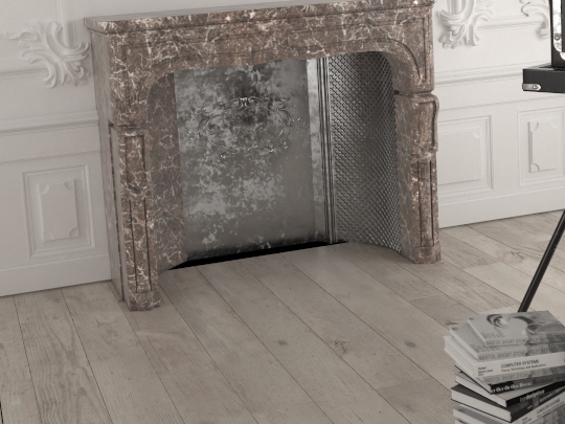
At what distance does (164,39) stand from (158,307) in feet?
3.78

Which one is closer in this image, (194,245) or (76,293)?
(76,293)

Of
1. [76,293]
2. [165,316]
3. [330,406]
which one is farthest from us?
[76,293]

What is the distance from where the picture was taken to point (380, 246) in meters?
4.71

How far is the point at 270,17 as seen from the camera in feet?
12.7

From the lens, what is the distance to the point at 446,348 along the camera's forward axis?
286cm

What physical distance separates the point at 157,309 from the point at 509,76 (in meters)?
2.22

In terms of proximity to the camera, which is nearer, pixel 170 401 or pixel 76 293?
pixel 170 401

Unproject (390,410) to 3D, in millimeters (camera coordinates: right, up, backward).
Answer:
(337, -621, -3100)

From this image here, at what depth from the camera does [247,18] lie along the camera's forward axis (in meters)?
3.84

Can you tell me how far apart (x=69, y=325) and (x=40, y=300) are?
35 cm

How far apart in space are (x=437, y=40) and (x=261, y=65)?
923 mm

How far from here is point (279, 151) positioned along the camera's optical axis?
4.67m

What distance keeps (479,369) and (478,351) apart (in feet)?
0.15

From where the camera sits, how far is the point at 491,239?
15.6 ft

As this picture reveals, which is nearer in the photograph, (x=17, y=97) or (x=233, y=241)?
(x=17, y=97)

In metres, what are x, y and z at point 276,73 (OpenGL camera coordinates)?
(-0.03, 0.68, -4.57)

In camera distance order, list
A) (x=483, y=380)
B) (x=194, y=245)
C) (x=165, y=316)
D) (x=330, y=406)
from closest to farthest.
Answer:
1. (x=483, y=380)
2. (x=330, y=406)
3. (x=165, y=316)
4. (x=194, y=245)

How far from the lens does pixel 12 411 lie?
3163mm

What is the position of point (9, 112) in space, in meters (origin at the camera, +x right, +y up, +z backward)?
(-1.22, 0.44, -4.05)

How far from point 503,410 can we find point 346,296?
1432 mm

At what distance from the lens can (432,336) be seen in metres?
3.65

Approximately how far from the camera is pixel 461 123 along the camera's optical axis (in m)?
4.87
